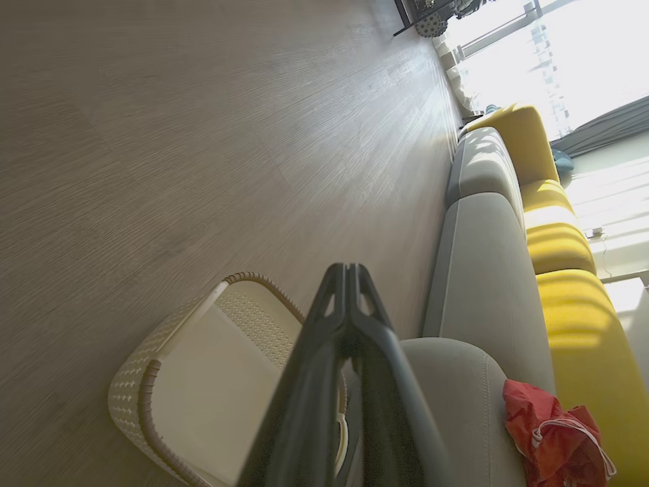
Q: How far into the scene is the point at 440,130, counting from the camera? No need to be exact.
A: The point at 440,130 sits about 237 cm away.
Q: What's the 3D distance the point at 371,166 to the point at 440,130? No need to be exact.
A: Roughly 144 cm in a straight line.
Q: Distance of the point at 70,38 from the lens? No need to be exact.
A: Somewhere near 50 cm.
